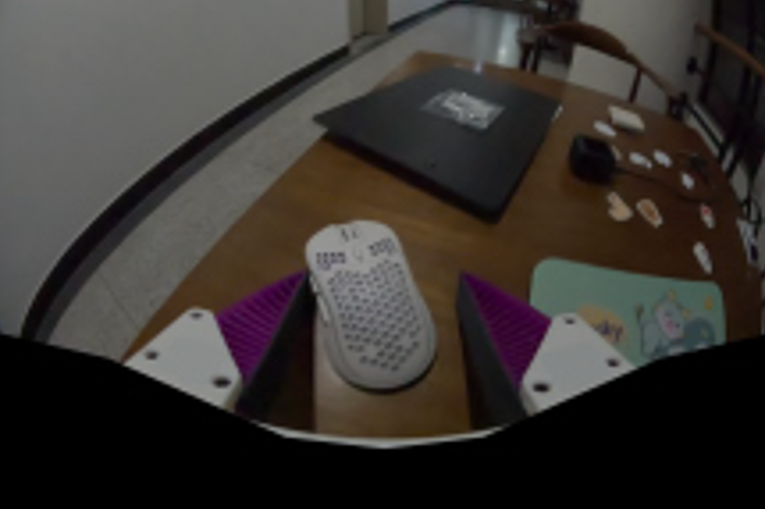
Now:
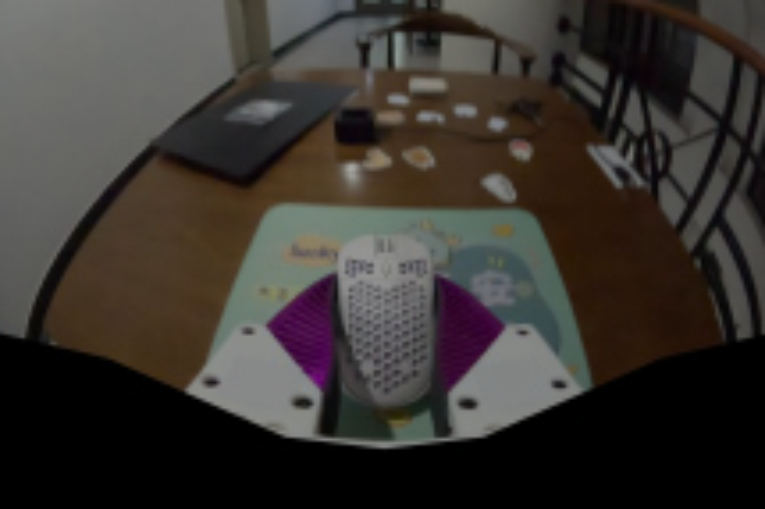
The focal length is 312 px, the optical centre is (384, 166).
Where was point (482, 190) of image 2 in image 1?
[694, 259]
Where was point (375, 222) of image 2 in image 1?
[638, 291]
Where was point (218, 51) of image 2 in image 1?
[335, 17]
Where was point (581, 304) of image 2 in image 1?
out of view
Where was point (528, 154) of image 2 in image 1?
[712, 223]
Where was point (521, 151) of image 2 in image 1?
[708, 218]
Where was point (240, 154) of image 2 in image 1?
[473, 171]
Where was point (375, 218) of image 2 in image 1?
[637, 287]
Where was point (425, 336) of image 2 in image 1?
out of view
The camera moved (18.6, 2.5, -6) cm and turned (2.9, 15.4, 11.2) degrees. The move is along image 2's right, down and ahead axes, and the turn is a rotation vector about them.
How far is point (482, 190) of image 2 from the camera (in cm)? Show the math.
In image 1: (694, 259)
Lens distortion: too large to triangulate
Depth ≈ 32.4 cm
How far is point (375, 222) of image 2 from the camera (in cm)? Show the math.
In image 1: (638, 291)
Lens distortion: too large to triangulate
Depth ≈ 28.4 cm
